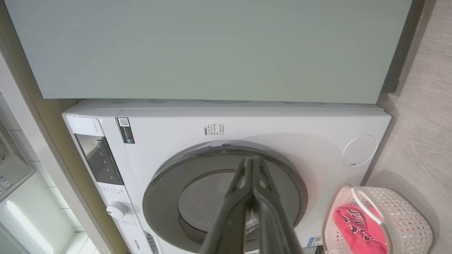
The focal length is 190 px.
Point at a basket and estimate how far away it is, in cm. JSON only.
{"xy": [409, 227], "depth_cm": 43.0}
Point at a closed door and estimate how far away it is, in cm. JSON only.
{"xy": [202, 200], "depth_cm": 61.8}
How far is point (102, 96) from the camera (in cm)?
42.0
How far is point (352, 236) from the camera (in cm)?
61.5
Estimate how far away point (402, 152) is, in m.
0.536
